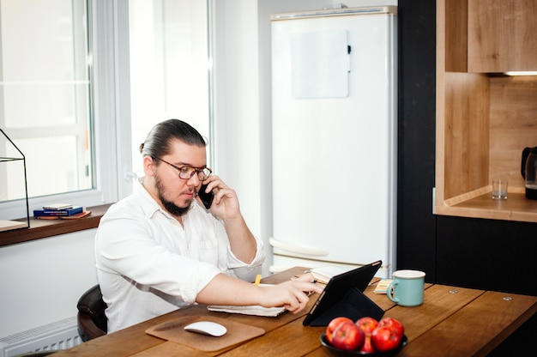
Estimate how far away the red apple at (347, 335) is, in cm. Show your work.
Edge pixels: (330, 338), (364, 337)
Actual size: about 7.9 cm
Size in the image = sqrt((364 - 330)^2 + (338 - 337)^2) = 34 px
Focal length: about 720 px
Depth = focal length * actual size / size in the image = 720 * 7.9 / 34 = 167.3 cm
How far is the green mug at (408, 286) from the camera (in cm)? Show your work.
Edge pixels: (386, 288), (424, 288)
Actual size: about 11.2 cm
Size in the image = 424 - 386 = 38 px
Depth = focal length * actual size / size in the image = 720 * 11.2 / 38 = 212.2 cm
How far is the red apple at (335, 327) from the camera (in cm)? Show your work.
Edge pixels: (327, 339), (350, 319)
Actual size: about 7.3 cm
Size in the image = sqrt((350 - 327)^2 + (339 - 319)^2) = 30 px
Depth = focal length * actual size / size in the image = 720 * 7.3 / 30 = 175.2 cm
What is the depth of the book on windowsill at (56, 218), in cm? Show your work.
Edge pixels: (37, 218), (92, 212)
Actual size: about 22.9 cm
Size in the image = sqrt((92 - 37)^2 + (218 - 212)^2) = 55 px
Depth = focal length * actual size / size in the image = 720 * 22.9 / 55 = 299.8 cm
